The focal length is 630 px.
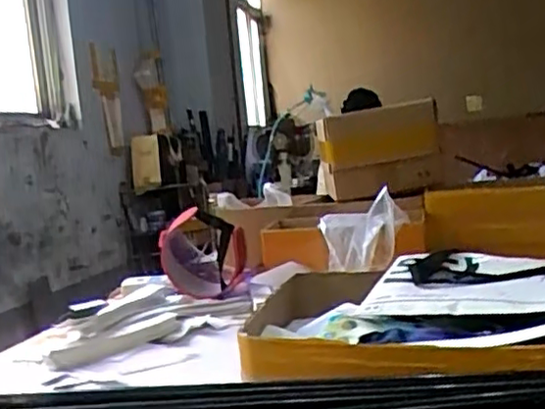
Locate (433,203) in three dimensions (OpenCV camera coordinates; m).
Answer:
(0.333, -0.001, 1.328)

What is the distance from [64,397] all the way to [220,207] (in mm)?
931

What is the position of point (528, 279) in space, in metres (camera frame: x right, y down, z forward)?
(0.343, 0.101, 0.863)

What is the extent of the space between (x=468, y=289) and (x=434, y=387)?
29.5 cm

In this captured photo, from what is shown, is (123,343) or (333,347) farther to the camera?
(123,343)

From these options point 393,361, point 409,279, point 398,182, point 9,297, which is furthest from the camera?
point 9,297

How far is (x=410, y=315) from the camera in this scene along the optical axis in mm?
846

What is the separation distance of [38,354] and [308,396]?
1.804ft

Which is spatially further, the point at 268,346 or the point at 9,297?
the point at 9,297

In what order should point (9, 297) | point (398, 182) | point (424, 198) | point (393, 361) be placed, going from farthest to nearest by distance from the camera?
point (9, 297)
point (398, 182)
point (424, 198)
point (393, 361)

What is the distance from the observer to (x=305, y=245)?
1.354 meters

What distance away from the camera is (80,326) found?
0.998 meters

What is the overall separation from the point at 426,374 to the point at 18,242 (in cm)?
219.4

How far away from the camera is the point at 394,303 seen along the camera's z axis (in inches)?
34.56

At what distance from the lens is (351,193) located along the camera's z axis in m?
1.491

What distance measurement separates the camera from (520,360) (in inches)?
25.17

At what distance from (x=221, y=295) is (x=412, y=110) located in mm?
650

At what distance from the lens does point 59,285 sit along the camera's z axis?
2739 millimetres

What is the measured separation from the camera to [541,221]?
4.275 feet

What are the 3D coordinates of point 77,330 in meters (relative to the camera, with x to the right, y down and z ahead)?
(-0.311, 0.201, 0.995)

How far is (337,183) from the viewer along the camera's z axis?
145.2 centimetres

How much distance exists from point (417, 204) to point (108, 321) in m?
0.681

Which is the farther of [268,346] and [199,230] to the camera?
[199,230]
